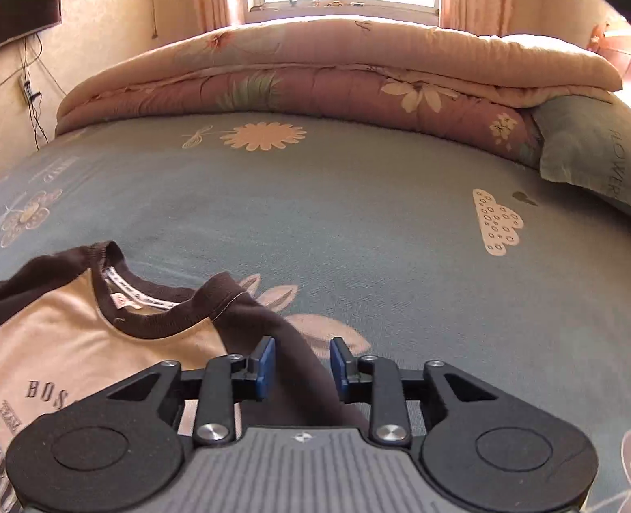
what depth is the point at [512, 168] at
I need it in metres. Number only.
0.440
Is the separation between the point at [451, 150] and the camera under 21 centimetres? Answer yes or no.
No.
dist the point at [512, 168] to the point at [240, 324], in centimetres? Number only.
51.3
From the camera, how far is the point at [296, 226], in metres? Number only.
0.304
